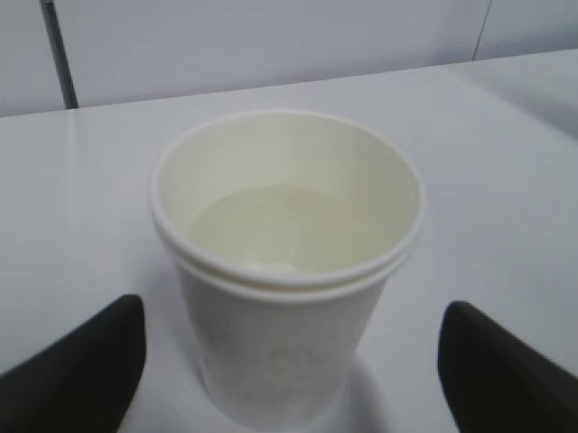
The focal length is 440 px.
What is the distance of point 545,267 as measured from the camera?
0.22 m

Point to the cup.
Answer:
(284, 271)

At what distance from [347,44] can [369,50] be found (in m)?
0.03

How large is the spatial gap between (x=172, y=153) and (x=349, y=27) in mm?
303

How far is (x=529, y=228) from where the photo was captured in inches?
9.48

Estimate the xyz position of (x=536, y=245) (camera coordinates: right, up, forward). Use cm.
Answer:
(12.7, -2.3, 23.0)

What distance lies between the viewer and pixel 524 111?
362 millimetres

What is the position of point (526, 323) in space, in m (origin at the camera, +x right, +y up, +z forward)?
(0.100, -0.051, 0.189)

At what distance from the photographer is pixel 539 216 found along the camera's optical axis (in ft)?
0.82

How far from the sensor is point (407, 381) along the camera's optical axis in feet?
0.54

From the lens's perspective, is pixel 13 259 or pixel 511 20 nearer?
pixel 13 259

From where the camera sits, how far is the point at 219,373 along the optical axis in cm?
12.7

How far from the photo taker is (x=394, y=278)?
204 mm

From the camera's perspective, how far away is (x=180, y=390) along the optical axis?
0.505 feet

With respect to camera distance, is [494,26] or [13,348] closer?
[13,348]

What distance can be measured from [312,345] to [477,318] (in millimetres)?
37

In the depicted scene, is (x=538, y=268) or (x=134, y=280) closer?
(x=134, y=280)

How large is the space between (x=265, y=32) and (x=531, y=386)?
12.57 inches
